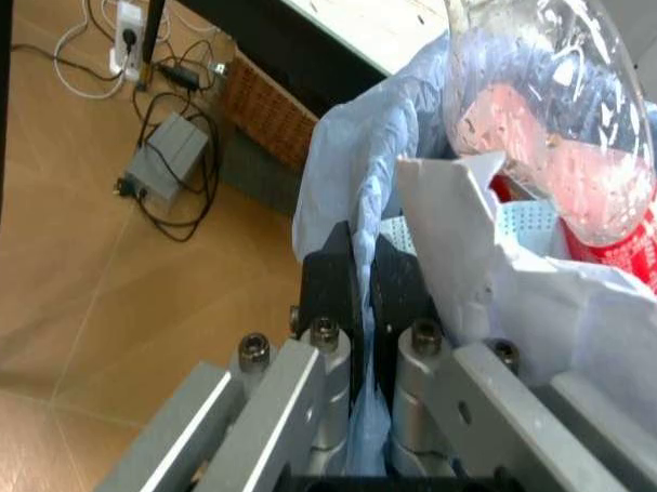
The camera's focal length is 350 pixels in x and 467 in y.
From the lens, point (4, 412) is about 25.4in away.
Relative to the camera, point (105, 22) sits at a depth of 46.3in.
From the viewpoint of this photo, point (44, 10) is 42.4in away.
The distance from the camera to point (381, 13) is 11.6in.
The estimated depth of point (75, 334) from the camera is 29.6in.
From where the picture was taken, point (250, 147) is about 43.7in away.
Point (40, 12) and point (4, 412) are 36.4in apart.
